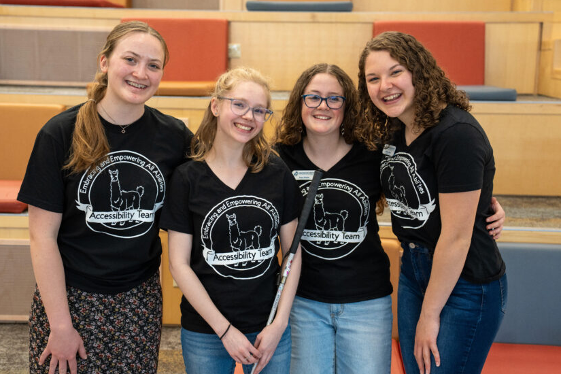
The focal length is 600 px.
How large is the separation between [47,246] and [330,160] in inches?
28.6

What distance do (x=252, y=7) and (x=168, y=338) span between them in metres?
1.87

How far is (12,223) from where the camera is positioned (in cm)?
236

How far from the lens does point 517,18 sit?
327 centimetres

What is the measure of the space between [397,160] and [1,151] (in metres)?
1.96

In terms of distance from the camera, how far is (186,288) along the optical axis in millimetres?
1380

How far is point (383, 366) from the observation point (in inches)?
60.6

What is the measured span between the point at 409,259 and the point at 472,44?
6.74ft

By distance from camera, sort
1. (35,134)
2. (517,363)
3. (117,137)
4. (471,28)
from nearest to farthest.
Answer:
(117,137), (517,363), (35,134), (471,28)

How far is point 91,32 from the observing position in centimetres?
328

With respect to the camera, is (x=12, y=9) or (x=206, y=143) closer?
(x=206, y=143)

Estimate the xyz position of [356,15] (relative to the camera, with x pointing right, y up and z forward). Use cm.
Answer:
(41, 93, 325)

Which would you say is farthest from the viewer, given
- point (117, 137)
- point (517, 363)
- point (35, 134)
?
point (35, 134)

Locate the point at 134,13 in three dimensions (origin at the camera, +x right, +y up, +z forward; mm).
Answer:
(-826, 981, 3335)

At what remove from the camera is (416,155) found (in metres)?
1.44

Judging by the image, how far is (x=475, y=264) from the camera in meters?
1.44

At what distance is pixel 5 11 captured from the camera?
3.27m

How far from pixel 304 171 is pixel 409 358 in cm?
57

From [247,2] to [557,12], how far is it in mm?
1795

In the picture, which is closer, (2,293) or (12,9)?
(2,293)

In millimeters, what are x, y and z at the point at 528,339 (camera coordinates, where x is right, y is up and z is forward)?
(902, -556, 2218)

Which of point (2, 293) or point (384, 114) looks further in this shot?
point (2, 293)

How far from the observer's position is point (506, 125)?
9.23 feet
